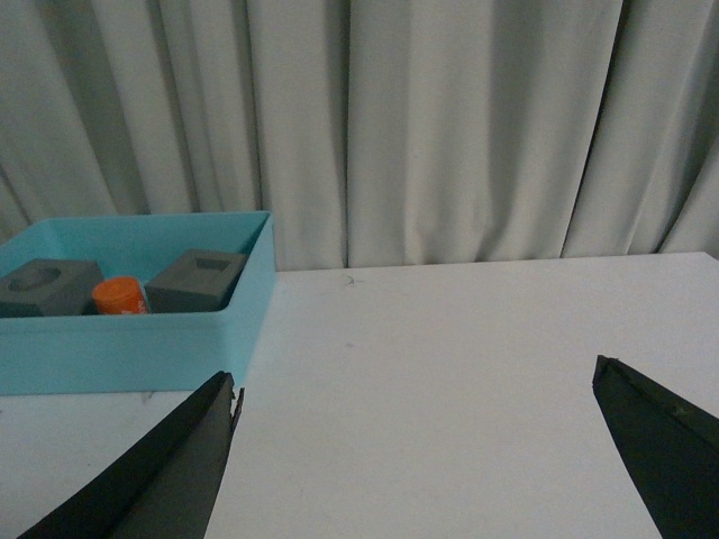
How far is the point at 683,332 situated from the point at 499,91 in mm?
361

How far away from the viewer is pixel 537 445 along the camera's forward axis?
39.5 cm

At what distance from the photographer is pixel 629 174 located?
0.590 m

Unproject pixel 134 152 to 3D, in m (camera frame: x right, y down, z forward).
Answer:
(-0.281, -0.152, 0.551)

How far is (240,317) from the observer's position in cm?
43.6

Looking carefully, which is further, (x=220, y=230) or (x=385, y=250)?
(x=385, y=250)

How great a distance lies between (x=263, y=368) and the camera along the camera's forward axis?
487 mm

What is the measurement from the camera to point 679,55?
501 millimetres

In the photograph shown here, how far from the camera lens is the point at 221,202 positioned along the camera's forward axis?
598 millimetres

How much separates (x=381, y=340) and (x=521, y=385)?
16.0cm

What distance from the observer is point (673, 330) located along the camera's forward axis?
52.6 cm

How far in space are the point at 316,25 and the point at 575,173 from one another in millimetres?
374

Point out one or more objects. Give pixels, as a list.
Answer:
- blue box [123, 349]

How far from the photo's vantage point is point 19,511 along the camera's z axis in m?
0.346

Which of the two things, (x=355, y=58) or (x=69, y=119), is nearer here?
(x=355, y=58)

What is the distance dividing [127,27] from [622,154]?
23.89 inches

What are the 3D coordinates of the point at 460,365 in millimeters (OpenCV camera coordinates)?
(108, 98, 485)

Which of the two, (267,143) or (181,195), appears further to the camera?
(181,195)
